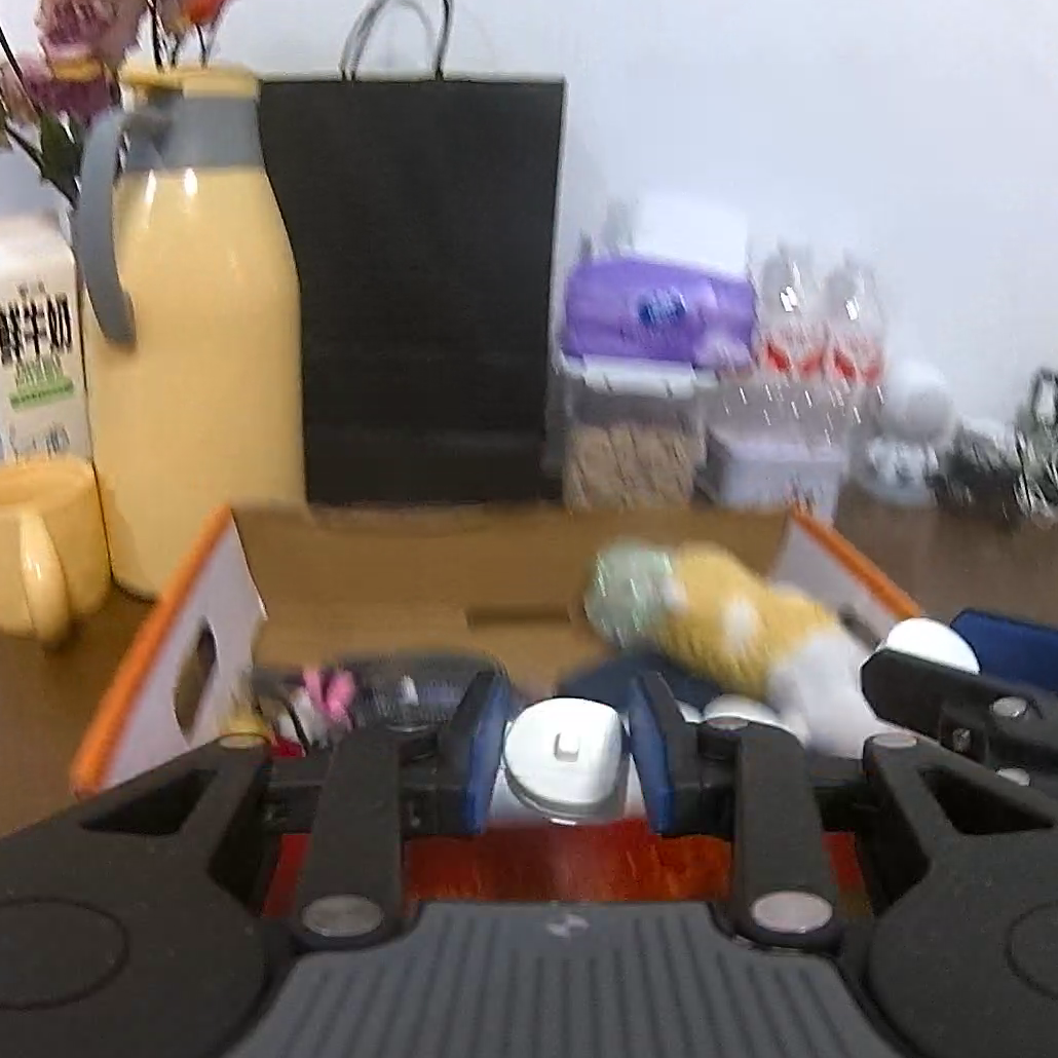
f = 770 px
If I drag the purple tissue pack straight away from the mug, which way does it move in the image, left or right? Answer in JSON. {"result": "right"}
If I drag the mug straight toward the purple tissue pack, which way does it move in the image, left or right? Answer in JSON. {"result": "right"}
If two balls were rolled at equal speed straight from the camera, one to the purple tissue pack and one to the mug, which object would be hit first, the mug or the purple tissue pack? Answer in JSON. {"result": "the mug"}
